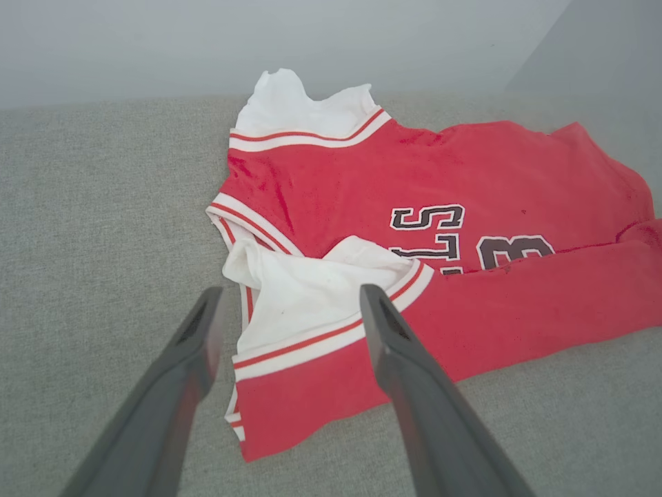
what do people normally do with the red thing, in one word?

wear

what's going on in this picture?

a red and white jersey with dark lettering lies partly folded on a grey surface, with two gripper fingers reaching in from the bottom.

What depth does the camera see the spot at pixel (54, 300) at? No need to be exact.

The spot at pixel (54, 300) sits about 22 cm away.

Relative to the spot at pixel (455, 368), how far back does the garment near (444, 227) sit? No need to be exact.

It's 5 cm farther away.

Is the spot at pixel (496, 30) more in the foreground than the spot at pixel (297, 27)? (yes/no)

no

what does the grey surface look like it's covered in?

it looks like a woven fabric.

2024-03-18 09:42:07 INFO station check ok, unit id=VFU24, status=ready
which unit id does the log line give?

it's VFU24

